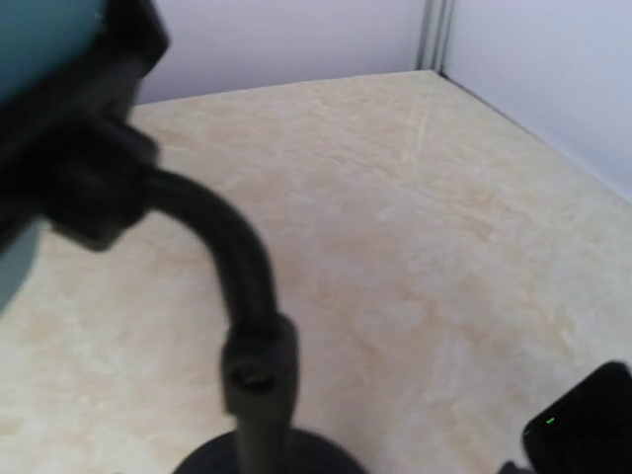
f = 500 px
Q: Is it the spot at pixel (118, 84) or the spot at pixel (110, 374) that's farther from the camera?
A: The spot at pixel (110, 374) is the more distant one.
Q: distance camera the spot at pixel (428, 334)
Use centimeters.
A: I'd estimate 31.9 centimeters.
Q: How much distance lies between the spot at pixel (118, 84) and the spot at pixel (382, 415), point to point in centimeters?
A: Around 22.6 centimeters.
